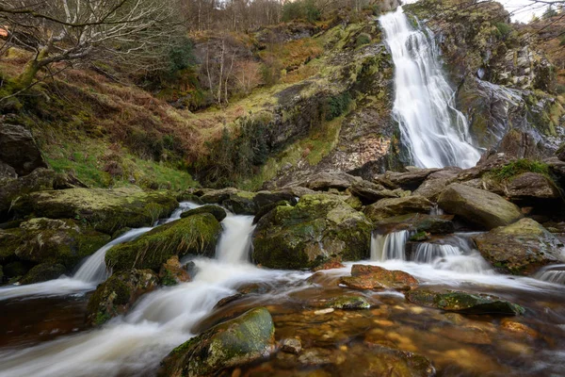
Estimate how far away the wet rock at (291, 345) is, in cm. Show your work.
Edges: (280, 345), (302, 345)
Real size ≈ 17.4 cm
Size in pixels = 302 − 280 = 22 px
Focal length ≈ 270 px
Distance = focal length × real size / size in pixels = 270 × 17.4 / 22 = 213.5 cm
